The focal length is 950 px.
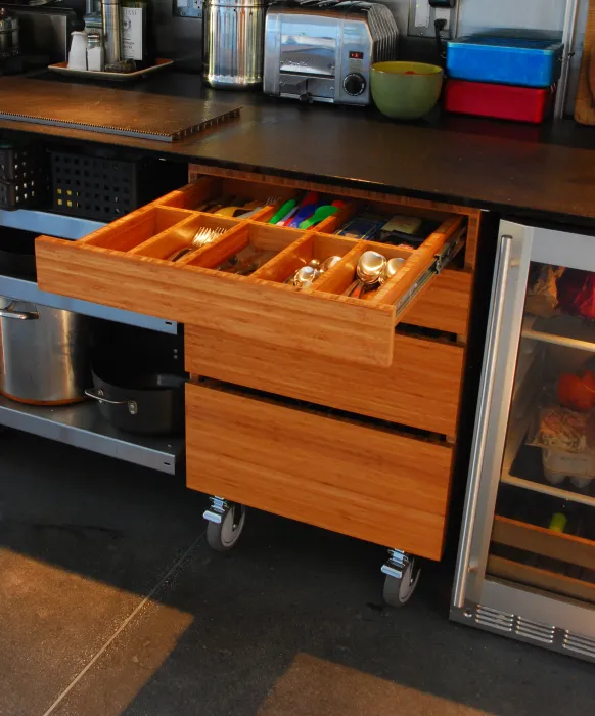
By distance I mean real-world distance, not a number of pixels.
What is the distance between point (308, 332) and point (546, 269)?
0.55 m

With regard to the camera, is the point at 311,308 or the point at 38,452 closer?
the point at 311,308

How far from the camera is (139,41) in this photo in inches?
101

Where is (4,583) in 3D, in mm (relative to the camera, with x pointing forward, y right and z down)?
(2180, -674, 518)

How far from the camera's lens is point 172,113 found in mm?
2170

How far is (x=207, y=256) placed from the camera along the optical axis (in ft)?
5.27

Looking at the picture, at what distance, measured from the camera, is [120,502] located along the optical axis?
8.13ft

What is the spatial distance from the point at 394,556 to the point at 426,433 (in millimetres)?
309

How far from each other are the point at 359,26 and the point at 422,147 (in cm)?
44

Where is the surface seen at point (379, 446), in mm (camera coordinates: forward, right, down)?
(1948, 169, 182)

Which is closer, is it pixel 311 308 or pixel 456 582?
pixel 311 308

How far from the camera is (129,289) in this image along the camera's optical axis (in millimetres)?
1555

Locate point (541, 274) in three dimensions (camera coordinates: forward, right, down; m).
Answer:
(1.74, 0.45, -0.15)

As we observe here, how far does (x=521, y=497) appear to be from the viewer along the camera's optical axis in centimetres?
201

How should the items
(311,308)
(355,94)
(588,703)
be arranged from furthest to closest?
(355,94) → (588,703) → (311,308)

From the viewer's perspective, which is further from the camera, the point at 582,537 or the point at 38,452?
the point at 38,452

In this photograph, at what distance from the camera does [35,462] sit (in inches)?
103

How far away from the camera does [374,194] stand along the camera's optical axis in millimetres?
1819

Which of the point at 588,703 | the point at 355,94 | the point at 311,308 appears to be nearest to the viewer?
the point at 311,308

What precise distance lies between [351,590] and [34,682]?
2.38ft

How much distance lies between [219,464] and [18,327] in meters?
0.66

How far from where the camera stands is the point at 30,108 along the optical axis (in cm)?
213

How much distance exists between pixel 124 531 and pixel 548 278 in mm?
1232
